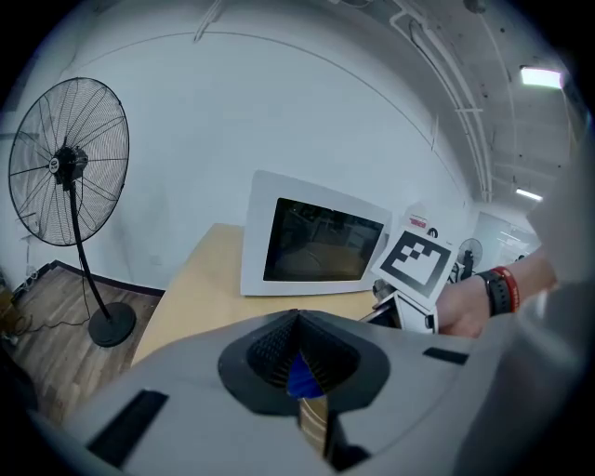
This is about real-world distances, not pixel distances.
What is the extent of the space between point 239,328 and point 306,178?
1.008 m

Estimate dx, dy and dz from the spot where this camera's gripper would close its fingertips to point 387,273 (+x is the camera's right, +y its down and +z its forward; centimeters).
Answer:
(7.2, -2.3, 0.2)

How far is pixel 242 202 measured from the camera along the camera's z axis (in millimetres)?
877

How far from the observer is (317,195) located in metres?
0.238

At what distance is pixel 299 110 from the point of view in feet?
2.527

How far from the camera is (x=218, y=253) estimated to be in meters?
0.433

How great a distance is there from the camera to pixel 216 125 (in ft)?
2.173

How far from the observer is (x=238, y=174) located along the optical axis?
2.663 feet

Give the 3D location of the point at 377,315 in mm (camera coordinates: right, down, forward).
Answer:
(75, 71, 112)

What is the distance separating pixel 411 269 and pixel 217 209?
39.30 inches

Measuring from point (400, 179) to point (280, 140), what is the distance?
4.089 ft

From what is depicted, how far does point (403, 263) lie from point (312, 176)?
3.196 feet

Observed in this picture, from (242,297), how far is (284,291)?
9.6 centimetres

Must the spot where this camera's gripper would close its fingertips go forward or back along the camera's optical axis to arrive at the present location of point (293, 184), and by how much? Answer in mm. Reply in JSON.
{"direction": "forward", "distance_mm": 109}

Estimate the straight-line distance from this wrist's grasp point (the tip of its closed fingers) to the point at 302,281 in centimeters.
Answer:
20.1

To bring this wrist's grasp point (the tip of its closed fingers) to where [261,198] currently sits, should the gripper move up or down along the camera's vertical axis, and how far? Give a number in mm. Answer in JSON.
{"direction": "up", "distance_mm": 119}

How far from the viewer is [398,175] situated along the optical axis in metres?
1.187

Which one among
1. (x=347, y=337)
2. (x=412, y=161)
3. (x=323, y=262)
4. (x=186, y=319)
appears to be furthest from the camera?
(x=412, y=161)

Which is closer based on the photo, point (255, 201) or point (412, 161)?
point (255, 201)

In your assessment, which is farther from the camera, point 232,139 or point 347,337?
point 232,139

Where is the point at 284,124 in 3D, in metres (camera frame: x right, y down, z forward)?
(-0.092, -0.769, 0.779)

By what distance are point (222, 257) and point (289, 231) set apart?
0.284 meters

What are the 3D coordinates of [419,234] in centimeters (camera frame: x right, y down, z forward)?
(11.8, -0.5, 11.2)

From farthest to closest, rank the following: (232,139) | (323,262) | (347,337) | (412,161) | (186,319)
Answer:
(412,161) → (232,139) → (323,262) → (186,319) → (347,337)

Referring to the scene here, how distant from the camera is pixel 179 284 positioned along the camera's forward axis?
0.257m

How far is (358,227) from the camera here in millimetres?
295

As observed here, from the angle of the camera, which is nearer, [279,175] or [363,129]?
[279,175]
